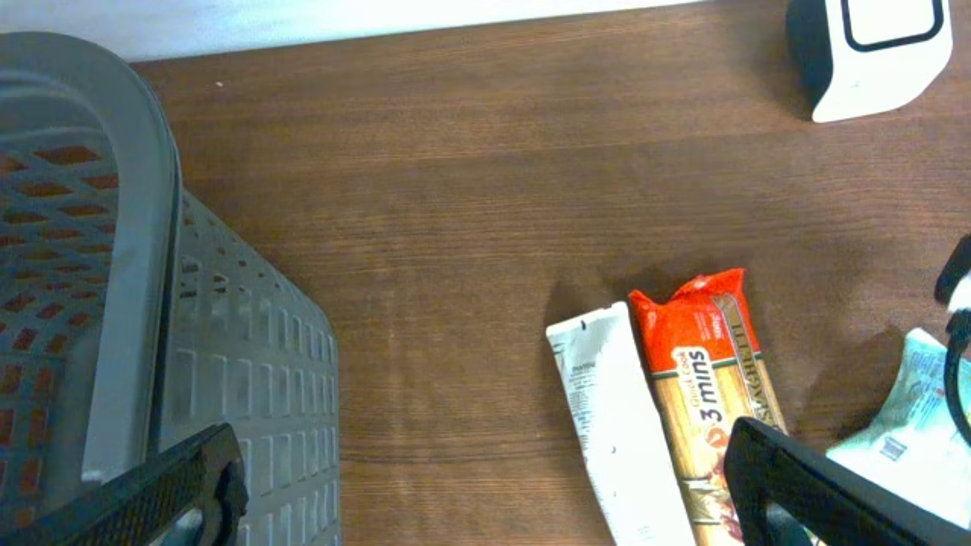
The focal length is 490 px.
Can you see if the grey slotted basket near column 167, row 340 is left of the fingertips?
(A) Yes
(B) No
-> A
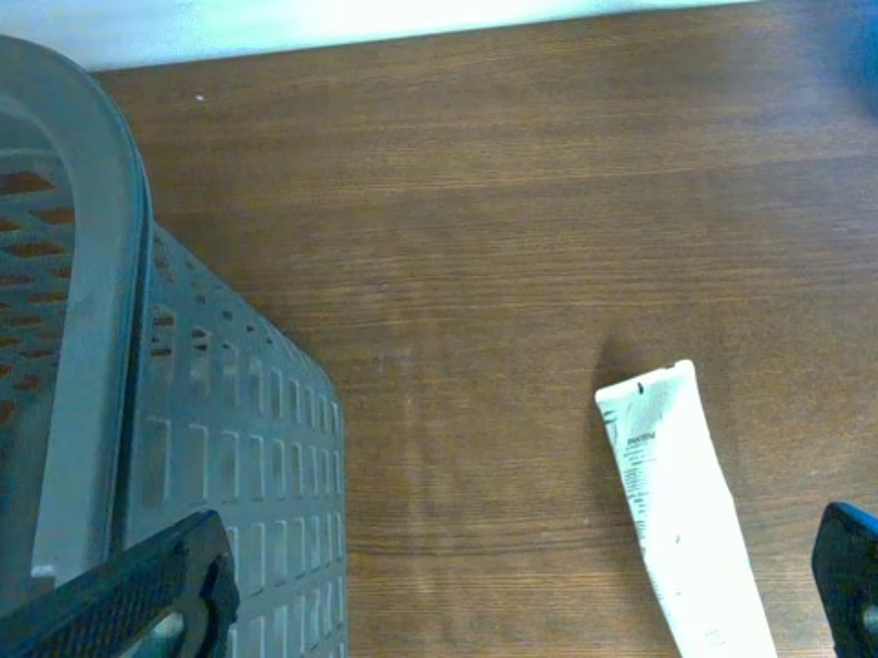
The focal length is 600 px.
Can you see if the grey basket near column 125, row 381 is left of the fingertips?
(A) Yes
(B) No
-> A
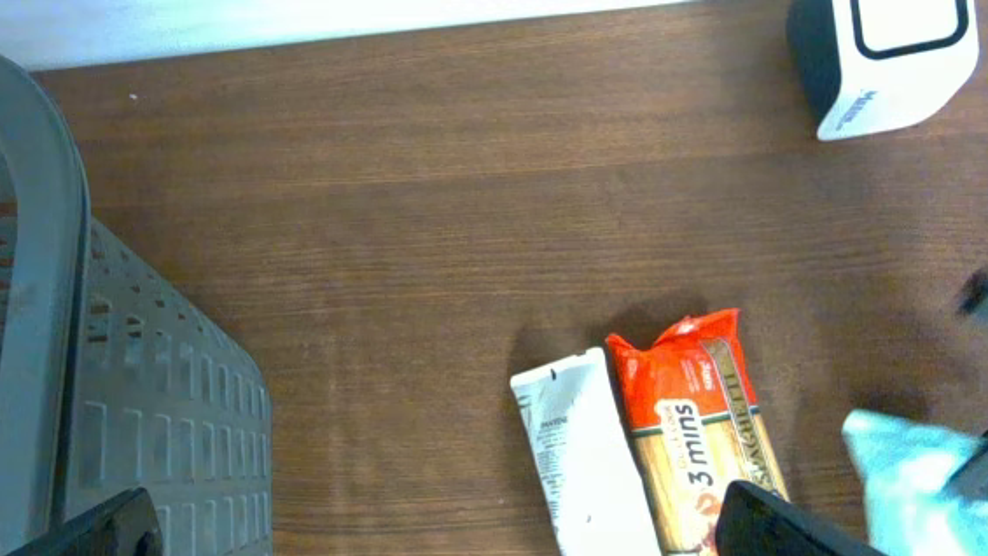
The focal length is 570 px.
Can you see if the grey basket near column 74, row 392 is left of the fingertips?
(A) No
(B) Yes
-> B
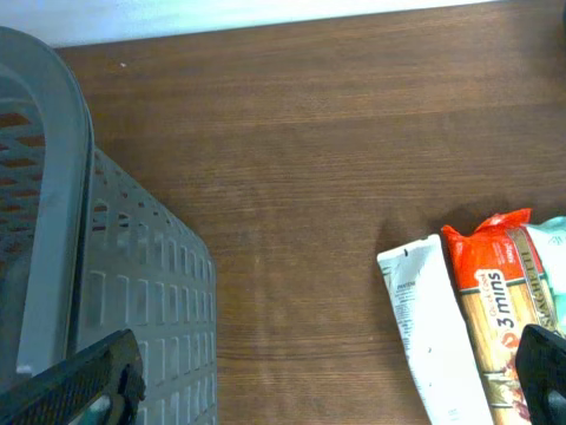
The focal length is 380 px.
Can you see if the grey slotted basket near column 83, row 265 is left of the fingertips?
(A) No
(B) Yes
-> B
